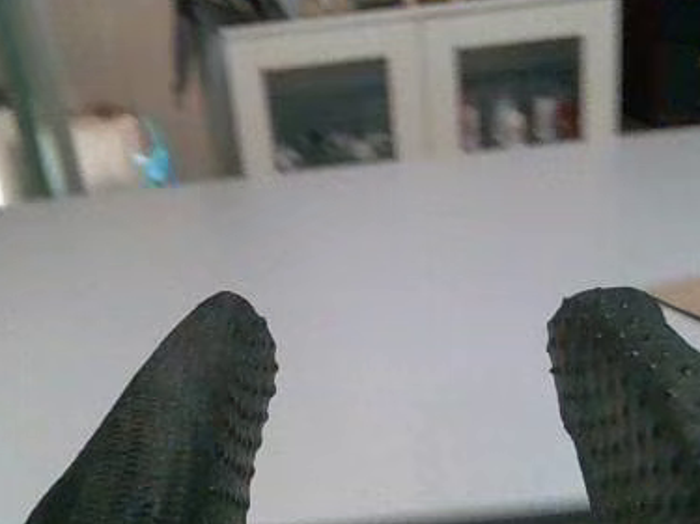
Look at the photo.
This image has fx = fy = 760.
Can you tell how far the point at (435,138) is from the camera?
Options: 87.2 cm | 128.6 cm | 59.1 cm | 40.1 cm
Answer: 128.6 cm
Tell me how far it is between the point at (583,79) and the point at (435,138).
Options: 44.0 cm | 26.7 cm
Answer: 26.7 cm
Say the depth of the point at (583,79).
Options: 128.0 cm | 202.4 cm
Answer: 128.0 cm
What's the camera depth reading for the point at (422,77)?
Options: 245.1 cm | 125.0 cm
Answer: 125.0 cm
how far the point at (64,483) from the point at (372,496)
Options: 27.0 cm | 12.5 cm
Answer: 27.0 cm
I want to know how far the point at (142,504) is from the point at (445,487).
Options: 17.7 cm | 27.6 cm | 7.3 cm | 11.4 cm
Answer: 27.6 cm
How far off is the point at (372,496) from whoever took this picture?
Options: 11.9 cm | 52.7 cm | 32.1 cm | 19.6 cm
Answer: 32.1 cm
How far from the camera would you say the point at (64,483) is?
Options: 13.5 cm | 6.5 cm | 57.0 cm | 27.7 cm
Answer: 6.5 cm
